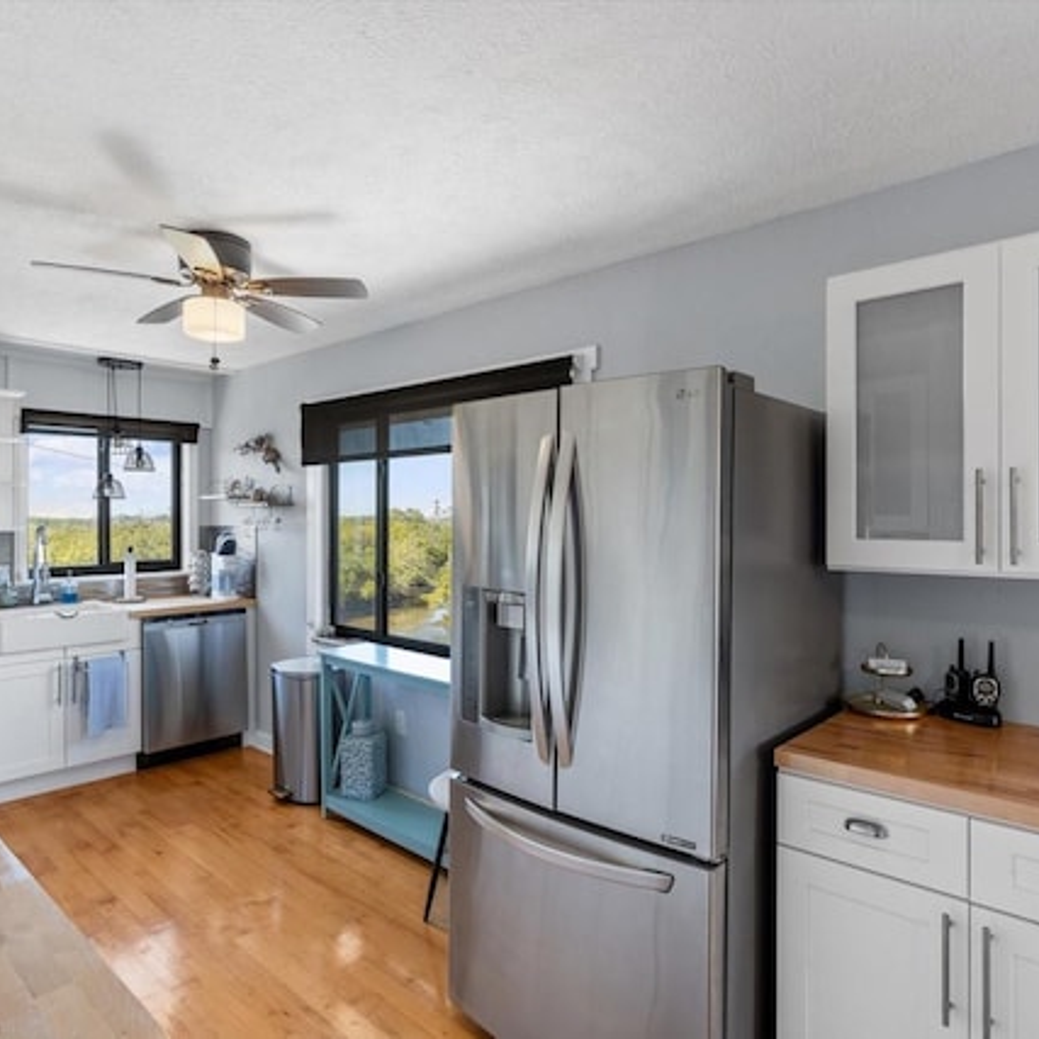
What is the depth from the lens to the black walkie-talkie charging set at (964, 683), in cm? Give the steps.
Opposite edges: (961, 637), (961, 722)
Real span parallel to the image plane ~ 22.9 cm
Apparent span = 722 - 637 = 85 px
Focal length ~ 770 px
Distance = focal length * real span / apparent span = 770 * 22.9 / 85 = 207.4 cm
